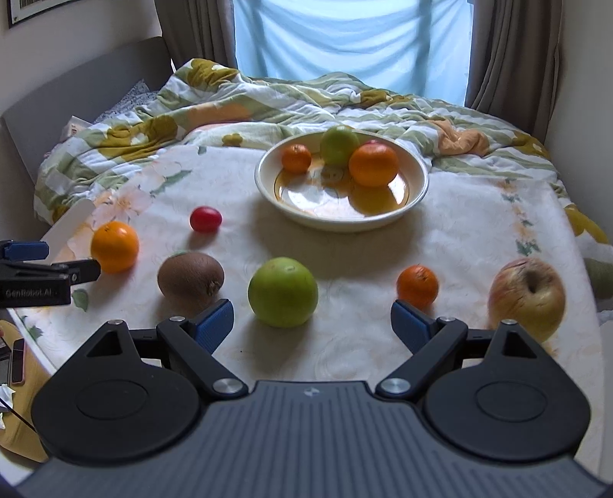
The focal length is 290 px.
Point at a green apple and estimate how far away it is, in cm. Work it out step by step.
Location: (339, 144)
Endpoints: (325, 165), (348, 128)
Size in the image = √((348 - 325)² + (165 - 128)²) = 44 px
Real size ≈ 5.4 cm
Depth = focal length × real size / size in the image = 290 × 5.4 / 44 = 35.6 cm
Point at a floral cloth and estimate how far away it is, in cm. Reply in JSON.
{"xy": [478, 229], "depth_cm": 27.7}
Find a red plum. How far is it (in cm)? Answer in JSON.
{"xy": [205, 219], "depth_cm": 28.0}
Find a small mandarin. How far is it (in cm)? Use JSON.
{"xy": [417, 286], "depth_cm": 20.5}
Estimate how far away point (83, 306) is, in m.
0.222
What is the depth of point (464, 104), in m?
1.184
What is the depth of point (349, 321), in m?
0.214
